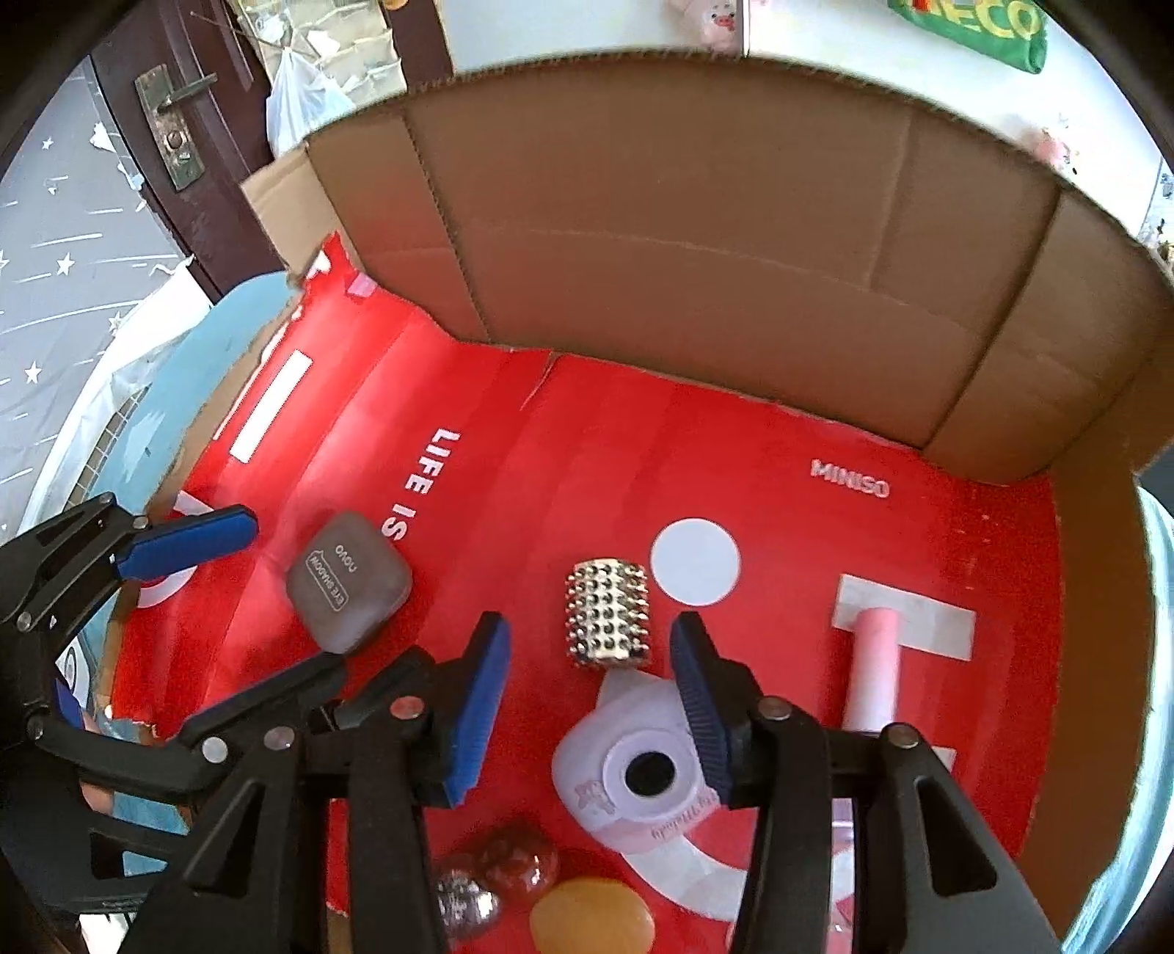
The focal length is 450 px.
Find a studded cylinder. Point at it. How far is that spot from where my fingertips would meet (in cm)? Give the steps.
Where the fingertips would meet: at (591, 633), depth ≈ 12.9 cm
Studded cylinder: at (605, 591), depth ≈ 12.9 cm
Ahead = object depth − fingertip depth = 12.9 − 12.9 = 0.0 cm
Right of the fingertips ≈ 0.4 cm
Down from the fingertips ≈ -1.3 cm
Total distance = √(ahead² + right² + down²) = √(0.0² + 0.4² + (-1.3)²) = 1.4 cm
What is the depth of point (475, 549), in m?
0.165
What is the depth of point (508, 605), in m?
0.154
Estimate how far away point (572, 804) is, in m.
0.104
